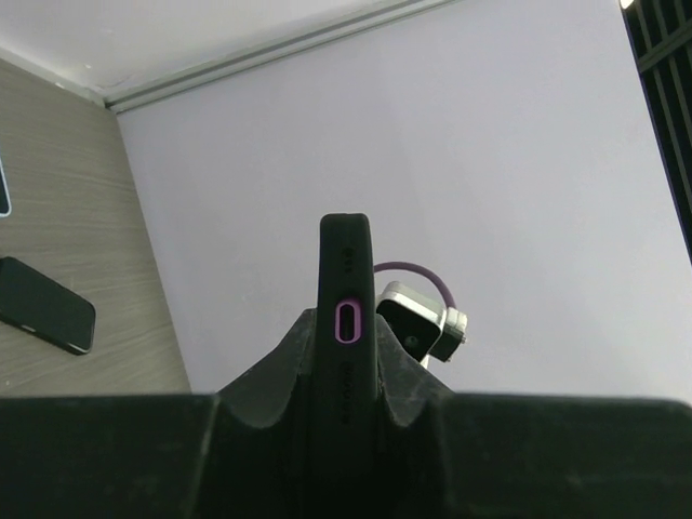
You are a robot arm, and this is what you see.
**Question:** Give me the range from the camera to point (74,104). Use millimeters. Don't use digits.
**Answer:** seven hundred fifty-eight millimetres

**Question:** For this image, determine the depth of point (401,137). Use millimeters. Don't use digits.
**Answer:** eight hundred fifty-nine millimetres

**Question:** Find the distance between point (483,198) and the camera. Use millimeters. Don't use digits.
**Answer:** eight hundred fifty-one millimetres

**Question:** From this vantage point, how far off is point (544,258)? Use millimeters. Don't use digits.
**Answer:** eight hundred forty-five millimetres

